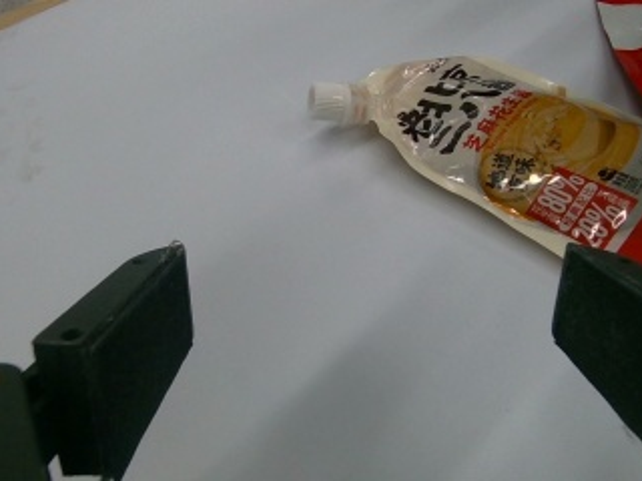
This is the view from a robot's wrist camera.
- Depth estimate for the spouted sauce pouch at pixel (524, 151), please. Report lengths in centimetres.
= 17.6
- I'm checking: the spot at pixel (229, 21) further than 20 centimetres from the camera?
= Yes
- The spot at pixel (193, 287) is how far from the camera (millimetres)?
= 179
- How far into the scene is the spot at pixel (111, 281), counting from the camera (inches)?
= 3.2
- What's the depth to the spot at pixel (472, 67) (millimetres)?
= 224
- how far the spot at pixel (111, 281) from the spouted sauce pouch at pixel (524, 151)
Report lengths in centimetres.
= 16.1
